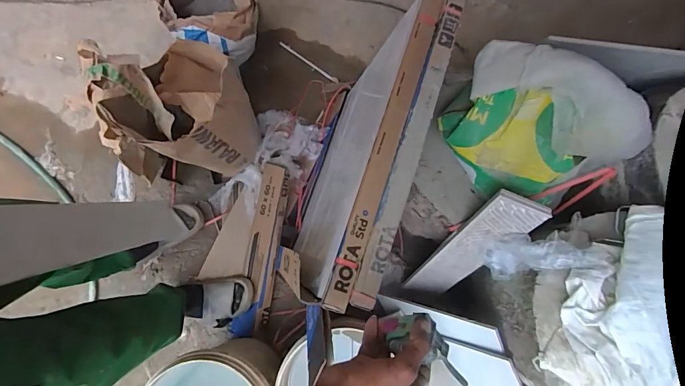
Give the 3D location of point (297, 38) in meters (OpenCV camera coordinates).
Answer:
(-0.159, -0.548, 1.345)

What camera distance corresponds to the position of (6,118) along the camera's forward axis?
133.2 centimetres

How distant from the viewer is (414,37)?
0.715 metres

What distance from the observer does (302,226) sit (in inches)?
44.15

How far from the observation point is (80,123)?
1279 mm

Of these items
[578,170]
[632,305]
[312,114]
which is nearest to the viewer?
[632,305]

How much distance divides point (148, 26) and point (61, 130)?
0.469 metres

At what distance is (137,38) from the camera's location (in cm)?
133.8

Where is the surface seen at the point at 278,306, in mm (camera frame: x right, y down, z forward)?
(-198, 353, 1182)

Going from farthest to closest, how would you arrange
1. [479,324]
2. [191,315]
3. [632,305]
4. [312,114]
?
[312,114], [191,315], [479,324], [632,305]

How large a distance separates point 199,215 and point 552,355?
1.030m

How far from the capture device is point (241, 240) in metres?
1.201

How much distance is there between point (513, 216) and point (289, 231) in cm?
65.0

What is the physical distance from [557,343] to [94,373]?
776 mm

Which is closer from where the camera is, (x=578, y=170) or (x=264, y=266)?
(x=578, y=170)

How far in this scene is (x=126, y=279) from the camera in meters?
1.201

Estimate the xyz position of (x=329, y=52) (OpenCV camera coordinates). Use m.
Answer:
(-0.046, -0.498, 1.344)

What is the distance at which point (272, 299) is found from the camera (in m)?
1.180

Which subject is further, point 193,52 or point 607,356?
point 193,52

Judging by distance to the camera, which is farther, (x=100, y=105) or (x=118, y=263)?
(x=118, y=263)

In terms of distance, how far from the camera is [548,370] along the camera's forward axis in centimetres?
64.7

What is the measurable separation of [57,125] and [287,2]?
0.915m

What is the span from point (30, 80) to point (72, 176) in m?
0.401
